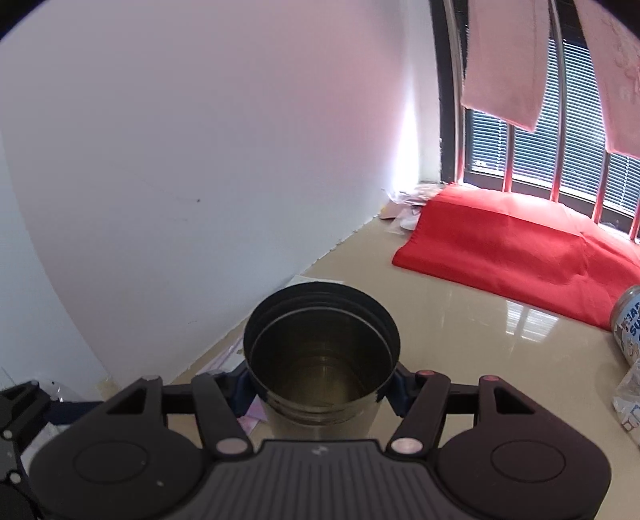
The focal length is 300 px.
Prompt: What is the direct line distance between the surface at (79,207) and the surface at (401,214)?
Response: 55.2 cm

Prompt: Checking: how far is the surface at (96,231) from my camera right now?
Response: 19.4 cm

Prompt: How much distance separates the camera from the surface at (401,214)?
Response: 58.4 cm

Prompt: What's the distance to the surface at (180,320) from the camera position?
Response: 29.6 cm

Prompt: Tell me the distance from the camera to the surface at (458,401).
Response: 8.9 cm

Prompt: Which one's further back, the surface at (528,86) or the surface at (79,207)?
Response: The surface at (528,86)

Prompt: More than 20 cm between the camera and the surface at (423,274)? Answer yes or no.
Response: Yes

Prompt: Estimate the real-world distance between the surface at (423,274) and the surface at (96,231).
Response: 41.0 cm

